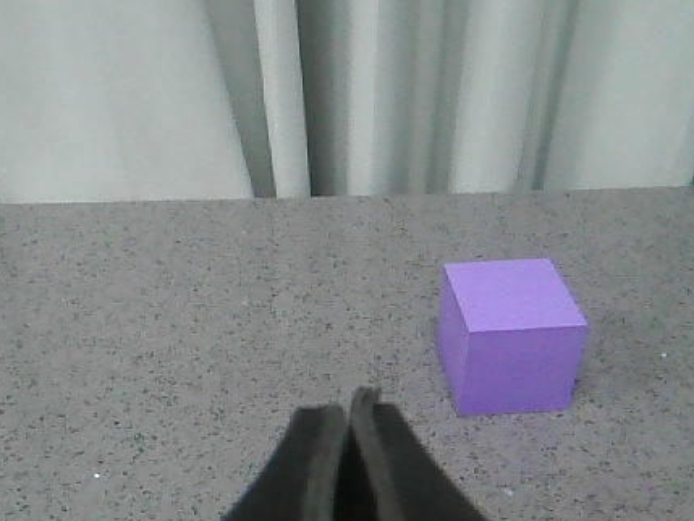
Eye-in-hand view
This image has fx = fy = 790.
(1) Between point (524, 139) and point (673, 406), which is at greater depth?
Solution: point (524, 139)
(2) Depth of point (169, 355) from the viewer?
Solution: 465mm
(3) i need the depth for point (201, 504)
Solution: 377mm
(4) Compute the depth difference, point (110, 60) minus point (689, 426).
Solution: 132mm
(5) What's the camera depth reading for point (300, 424)?
Solution: 111mm
(6) How much is the distance from point (673, 406) to point (201, 504)?
Solution: 255mm
(7) How far apart, point to point, are point (169, 355) and point (110, 60)?
Solution: 220mm
